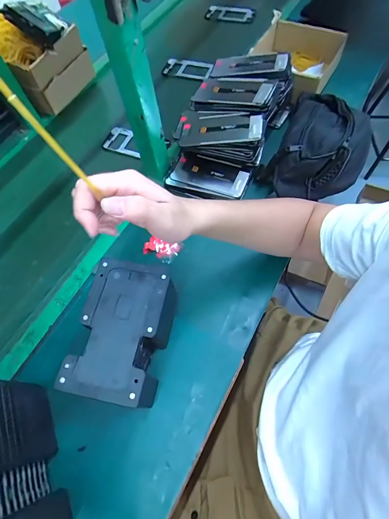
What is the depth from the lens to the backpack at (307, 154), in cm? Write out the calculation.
Edges: (333, 94), (277, 197)
Actual size parallel to the image plane ≈ 22.3 cm
Size in pixels = √((333 − 277)² + (197 − 94)²) = 117 px
Focal length ≈ 290 px
Distance from the camera = focal length × actual size / size in pixels = 290 × 22.3 / 117 = 55.3 cm
